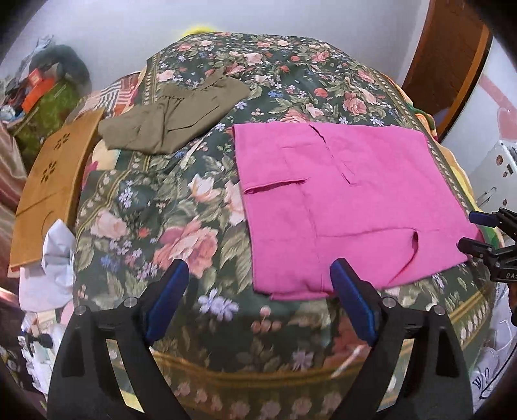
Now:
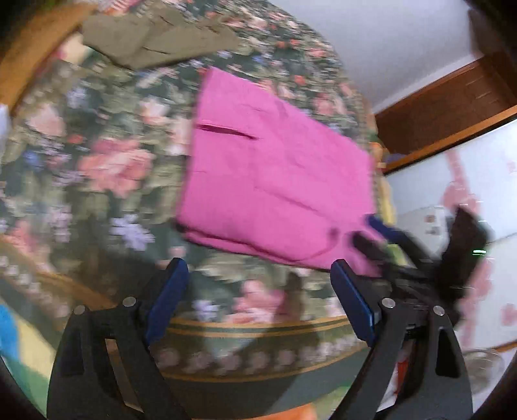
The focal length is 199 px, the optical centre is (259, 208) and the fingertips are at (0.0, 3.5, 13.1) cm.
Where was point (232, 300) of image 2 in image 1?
[327, 344]
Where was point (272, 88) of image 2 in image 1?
[298, 115]
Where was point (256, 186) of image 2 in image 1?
[318, 234]
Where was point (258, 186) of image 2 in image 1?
[320, 233]
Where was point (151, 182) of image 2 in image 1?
[223, 255]
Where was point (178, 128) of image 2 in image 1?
[229, 196]
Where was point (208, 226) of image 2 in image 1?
[286, 286]
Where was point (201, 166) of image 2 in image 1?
[261, 233]
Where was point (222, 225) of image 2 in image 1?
[298, 282]
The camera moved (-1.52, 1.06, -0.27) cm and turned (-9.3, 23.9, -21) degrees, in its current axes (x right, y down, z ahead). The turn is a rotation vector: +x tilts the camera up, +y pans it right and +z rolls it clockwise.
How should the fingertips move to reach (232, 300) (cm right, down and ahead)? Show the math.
Same point in image 1: (327, 344)
Lens distortion: too large to triangulate
Depth by eye ≈ 11.3 cm
Right of the camera ≈ -1.7 cm
Down from the camera ≈ 5.8 cm
Offset = (right, down, depth) - fingertips = (-1.7, 5.8, 11.3) - (0.0, 3.5, 13.1) = (-1.7, 2.3, -1.8) cm
Between the fingers? maybe
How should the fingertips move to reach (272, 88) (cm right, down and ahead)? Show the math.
Same point in image 1: (298, 115)
Lens distortion: too large to triangulate
Depth by eye ≈ 25.8 cm
Right of the camera ≈ 1.9 cm
Down from the camera ≈ -17.9 cm
Offset = (right, down, depth) - fingertips = (1.9, -17.9, 25.8) - (0.0, 3.5, 13.1) = (1.9, -21.4, 12.7) cm
Between the fingers? no
